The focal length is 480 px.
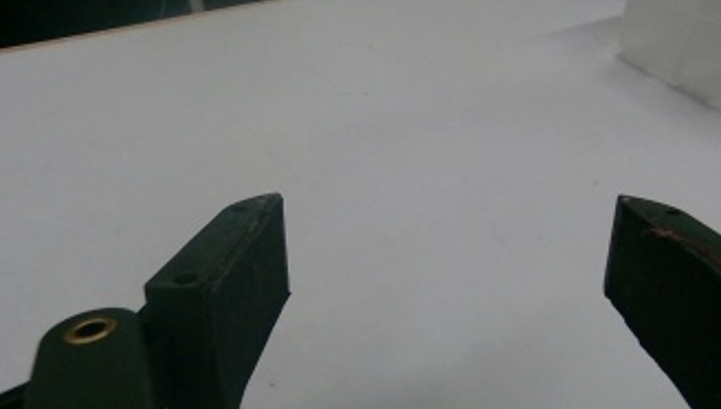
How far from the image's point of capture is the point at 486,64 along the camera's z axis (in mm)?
340

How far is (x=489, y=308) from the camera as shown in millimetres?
192

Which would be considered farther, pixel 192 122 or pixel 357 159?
pixel 192 122

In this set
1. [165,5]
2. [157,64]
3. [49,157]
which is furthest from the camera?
[165,5]

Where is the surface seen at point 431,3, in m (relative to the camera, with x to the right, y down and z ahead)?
(0.066, -0.183, 0.426)

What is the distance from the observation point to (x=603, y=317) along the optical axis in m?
0.186

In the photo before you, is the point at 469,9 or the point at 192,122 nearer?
the point at 192,122

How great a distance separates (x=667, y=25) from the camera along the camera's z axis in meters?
0.295

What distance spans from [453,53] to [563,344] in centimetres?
24.3

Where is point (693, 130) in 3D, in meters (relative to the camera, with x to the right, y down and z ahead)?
(0.204, -0.045, 0.273)

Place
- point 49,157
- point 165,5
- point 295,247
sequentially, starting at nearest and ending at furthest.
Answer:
point 295,247, point 49,157, point 165,5

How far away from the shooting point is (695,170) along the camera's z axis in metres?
0.247

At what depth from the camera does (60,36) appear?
149.9cm

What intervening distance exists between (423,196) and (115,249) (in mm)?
146

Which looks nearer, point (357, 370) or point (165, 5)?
point (357, 370)

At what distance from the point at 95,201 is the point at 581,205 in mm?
245

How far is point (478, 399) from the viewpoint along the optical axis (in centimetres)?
16.6

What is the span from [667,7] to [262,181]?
279 mm

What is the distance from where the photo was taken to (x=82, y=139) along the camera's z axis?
0.291 metres

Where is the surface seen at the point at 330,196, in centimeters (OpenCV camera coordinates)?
(-1.4, -0.4, 24.6)

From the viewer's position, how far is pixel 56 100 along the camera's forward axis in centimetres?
32.4

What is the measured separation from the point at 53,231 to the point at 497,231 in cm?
20.9

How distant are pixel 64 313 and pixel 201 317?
0.169 m
